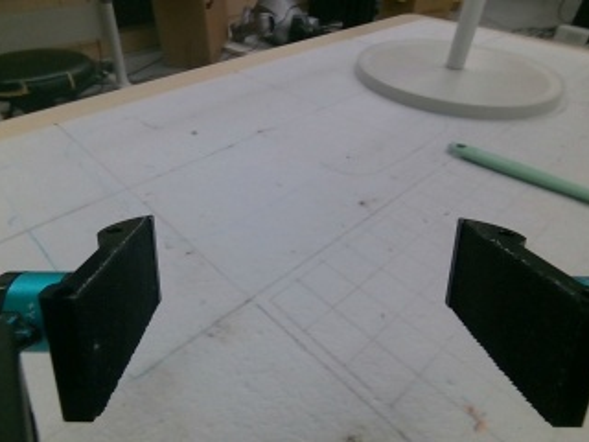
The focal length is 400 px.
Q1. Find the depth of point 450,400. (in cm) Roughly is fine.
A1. 16 centimetres

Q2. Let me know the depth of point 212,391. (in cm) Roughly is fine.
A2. 15 centimetres

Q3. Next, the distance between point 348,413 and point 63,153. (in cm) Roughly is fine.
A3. 27 centimetres

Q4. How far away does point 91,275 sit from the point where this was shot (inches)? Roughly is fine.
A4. 3 inches

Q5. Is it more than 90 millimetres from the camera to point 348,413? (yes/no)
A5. Yes

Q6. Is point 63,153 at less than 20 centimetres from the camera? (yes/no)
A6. No

